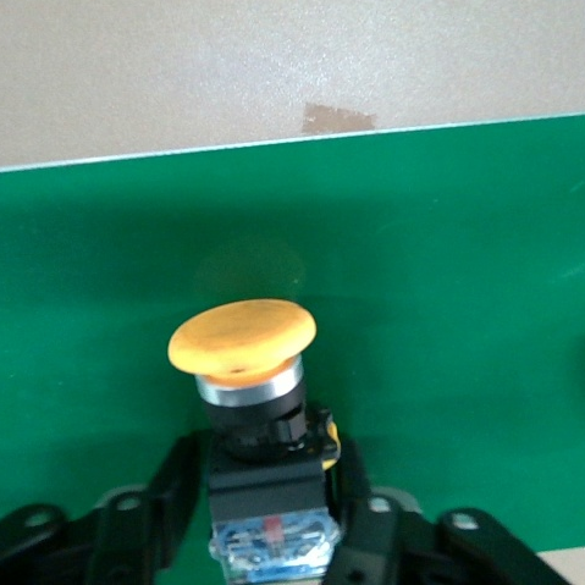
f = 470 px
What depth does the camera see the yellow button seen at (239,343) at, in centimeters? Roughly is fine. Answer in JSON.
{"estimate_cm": 12}
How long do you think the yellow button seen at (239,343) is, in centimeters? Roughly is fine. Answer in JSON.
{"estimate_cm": 4}
